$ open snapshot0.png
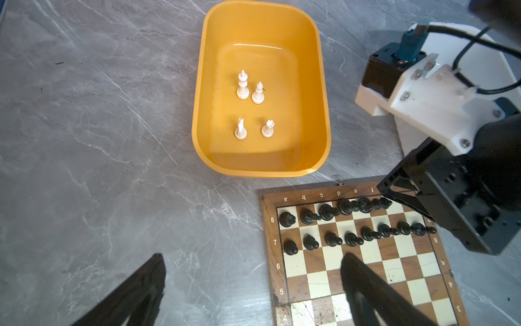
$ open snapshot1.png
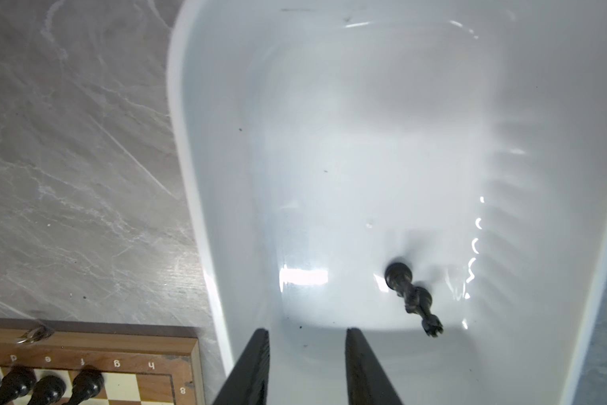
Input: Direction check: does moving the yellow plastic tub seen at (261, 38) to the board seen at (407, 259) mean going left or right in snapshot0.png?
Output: Right.
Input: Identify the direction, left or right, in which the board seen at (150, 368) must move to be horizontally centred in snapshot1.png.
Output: Right.
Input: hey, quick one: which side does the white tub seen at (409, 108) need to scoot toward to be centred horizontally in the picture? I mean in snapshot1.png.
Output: Left.
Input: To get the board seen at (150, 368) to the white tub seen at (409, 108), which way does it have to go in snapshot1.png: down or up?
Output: Up.
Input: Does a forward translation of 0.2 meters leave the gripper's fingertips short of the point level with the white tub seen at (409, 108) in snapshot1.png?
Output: Nope.
